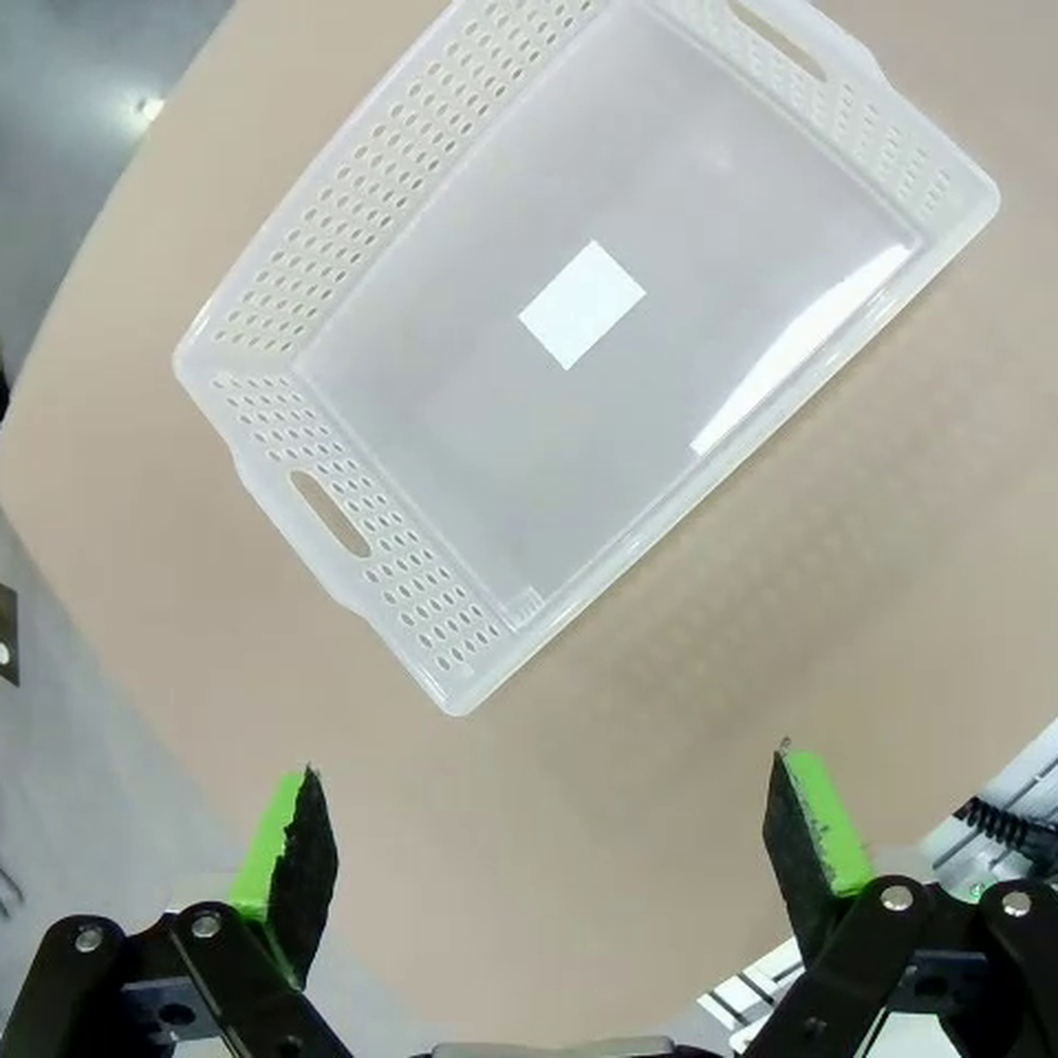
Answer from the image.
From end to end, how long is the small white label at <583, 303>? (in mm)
Around 51 mm
